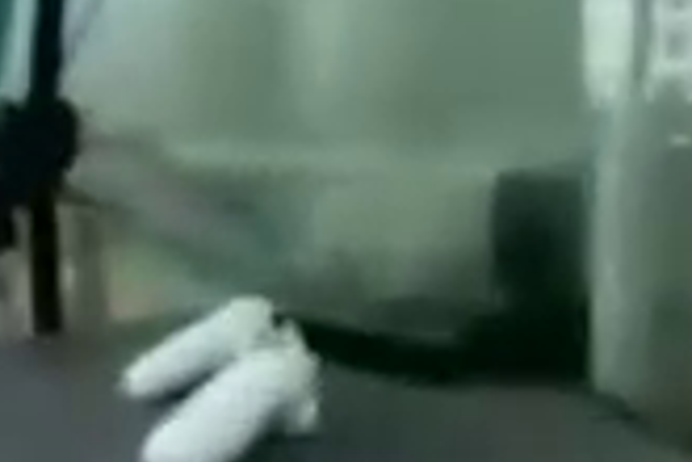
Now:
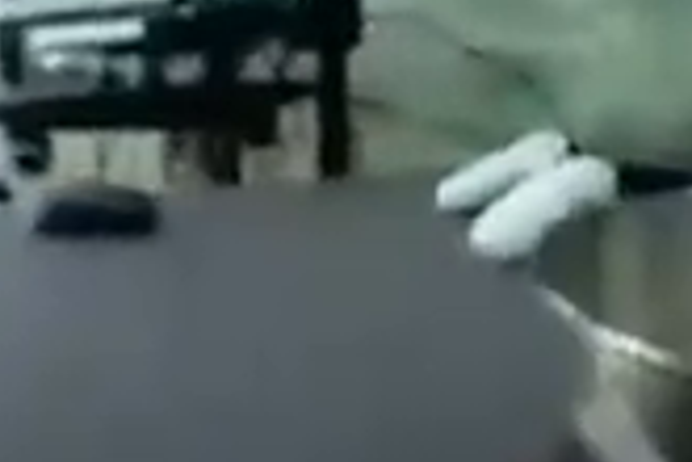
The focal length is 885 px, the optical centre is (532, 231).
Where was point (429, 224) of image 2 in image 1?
[120, 417]
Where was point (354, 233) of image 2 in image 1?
[39, 426]
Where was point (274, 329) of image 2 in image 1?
out of view
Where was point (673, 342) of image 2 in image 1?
out of view
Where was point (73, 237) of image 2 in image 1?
out of view
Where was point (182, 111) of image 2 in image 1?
out of view
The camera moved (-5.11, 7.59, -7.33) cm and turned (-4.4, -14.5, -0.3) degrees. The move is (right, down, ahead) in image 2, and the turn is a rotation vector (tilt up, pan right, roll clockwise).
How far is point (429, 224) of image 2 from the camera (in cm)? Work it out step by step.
Match in image 1: (120, 417)
Lens distortion: too large to triangulate
Depth by eye ≈ 62.9 cm
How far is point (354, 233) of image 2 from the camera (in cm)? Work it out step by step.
Match in image 1: (39, 426)
Lens distortion: too large to triangulate
Depth by eye ≈ 60.3 cm
